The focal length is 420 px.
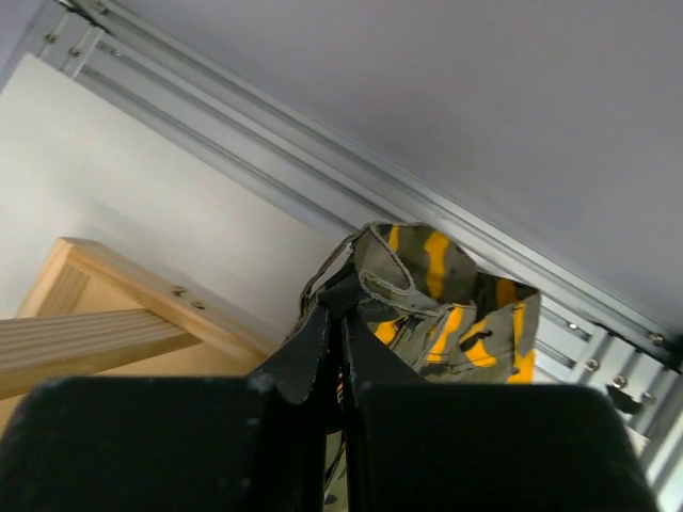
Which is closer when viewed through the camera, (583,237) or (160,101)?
(583,237)

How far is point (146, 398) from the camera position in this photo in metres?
0.033

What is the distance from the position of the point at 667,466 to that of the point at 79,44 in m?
0.701

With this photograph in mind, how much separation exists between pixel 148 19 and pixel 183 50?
44 mm

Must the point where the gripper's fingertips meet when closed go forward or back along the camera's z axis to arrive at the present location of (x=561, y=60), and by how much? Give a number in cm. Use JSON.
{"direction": "forward", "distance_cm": 2.8}

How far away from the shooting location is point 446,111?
0.271 m

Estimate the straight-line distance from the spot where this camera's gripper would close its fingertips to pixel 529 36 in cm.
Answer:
14.0

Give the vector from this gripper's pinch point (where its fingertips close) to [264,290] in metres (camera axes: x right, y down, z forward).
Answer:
(-0.072, 0.015, 0.245)

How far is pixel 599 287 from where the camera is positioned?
41.7 centimetres

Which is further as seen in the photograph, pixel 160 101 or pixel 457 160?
pixel 160 101

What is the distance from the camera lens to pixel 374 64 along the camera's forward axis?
0.869 feet

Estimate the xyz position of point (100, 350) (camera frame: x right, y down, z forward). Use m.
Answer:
(-0.141, 0.055, 0.241)

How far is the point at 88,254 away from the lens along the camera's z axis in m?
0.350

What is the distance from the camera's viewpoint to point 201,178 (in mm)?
402

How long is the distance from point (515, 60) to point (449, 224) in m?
0.240

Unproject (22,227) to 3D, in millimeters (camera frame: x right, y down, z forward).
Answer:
(-314, -28, 405)

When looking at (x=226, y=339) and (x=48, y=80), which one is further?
(x=48, y=80)

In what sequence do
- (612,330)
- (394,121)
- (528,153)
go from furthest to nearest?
(612,330) > (394,121) > (528,153)

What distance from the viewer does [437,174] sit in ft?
1.277

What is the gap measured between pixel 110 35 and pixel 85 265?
254 millimetres

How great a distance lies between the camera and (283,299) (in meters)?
0.393

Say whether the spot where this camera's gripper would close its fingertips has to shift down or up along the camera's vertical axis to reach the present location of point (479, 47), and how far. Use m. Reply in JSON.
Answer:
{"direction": "up", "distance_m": 0.118}

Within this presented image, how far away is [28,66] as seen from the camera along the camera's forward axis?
16.24 inches

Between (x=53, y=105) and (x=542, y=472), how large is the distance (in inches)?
20.16

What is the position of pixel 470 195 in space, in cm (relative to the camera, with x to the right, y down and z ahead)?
(11.9, -5.6, 39.1)

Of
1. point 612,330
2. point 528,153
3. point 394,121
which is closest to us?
point 528,153

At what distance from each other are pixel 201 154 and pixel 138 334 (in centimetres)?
19.8
